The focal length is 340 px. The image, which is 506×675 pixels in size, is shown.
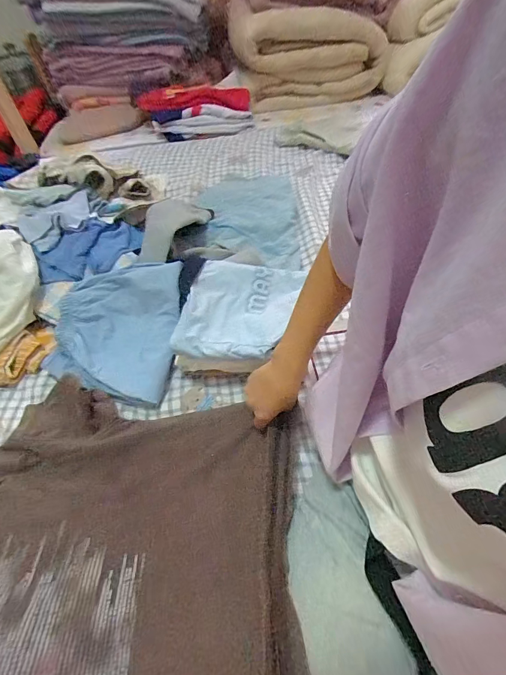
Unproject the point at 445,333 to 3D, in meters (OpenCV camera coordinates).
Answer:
(0.094, -0.002, 0.164)

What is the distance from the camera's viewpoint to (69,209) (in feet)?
2.22

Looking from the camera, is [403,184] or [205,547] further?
[205,547]

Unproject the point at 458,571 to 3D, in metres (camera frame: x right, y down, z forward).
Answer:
(0.132, 0.150, 0.217)

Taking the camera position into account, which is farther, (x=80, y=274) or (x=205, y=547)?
(x=80, y=274)

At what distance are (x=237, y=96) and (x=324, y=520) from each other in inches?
50.06

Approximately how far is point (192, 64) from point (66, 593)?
1.60 metres

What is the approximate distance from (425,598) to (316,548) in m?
0.10

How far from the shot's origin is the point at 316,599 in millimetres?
292

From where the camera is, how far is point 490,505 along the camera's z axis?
16.4 cm

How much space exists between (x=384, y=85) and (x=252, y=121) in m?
0.52

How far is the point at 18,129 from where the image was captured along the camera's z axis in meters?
1.17

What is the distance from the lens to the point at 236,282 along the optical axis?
549mm

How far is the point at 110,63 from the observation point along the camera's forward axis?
1.18 meters

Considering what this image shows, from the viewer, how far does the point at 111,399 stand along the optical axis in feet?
1.66

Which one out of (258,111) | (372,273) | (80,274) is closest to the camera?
(372,273)

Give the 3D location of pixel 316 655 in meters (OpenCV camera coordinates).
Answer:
(0.051, 0.255, 0.272)

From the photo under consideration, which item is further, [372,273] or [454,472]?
[372,273]

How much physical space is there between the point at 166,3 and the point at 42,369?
3.971 ft

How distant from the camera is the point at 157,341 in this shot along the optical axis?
542 mm

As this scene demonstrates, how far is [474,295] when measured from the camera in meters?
0.15

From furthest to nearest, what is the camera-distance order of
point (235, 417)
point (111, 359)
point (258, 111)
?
point (258, 111)
point (111, 359)
point (235, 417)

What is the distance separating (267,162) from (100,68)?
78.7 centimetres
